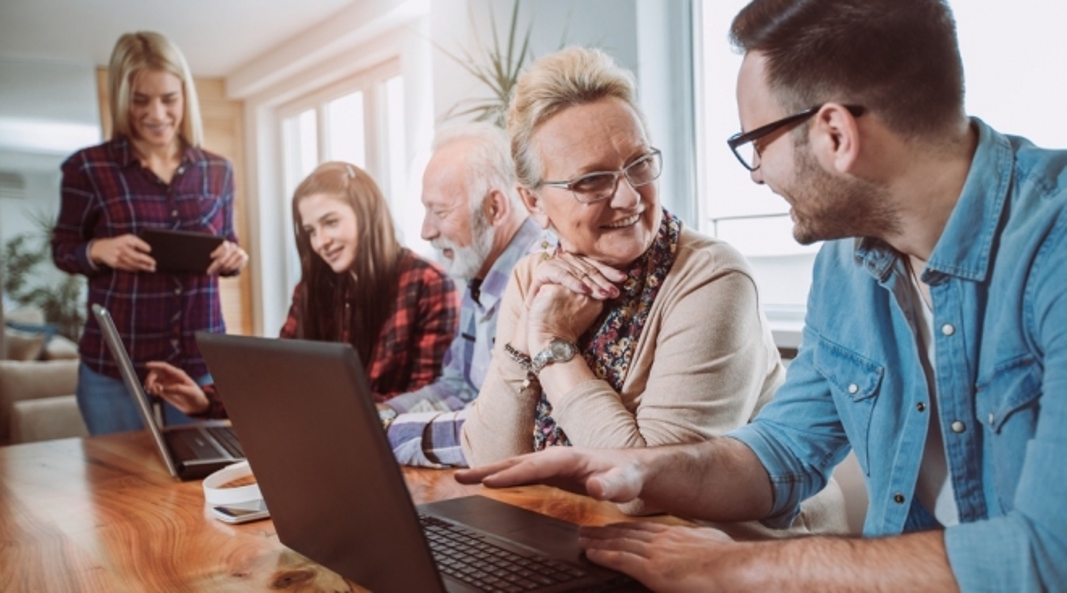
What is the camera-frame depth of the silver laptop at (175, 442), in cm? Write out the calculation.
Edges: (97, 304), (188, 479)
Actual span parallel to the image plane: about 35.0 cm
Span in pixels = sqrt((188 - 97)^2 + (479 - 304)^2) = 197 px
Focal length: about 950 px
Depth = focal length * actual span / span in pixels = 950 * 35.0 / 197 = 168.8 cm
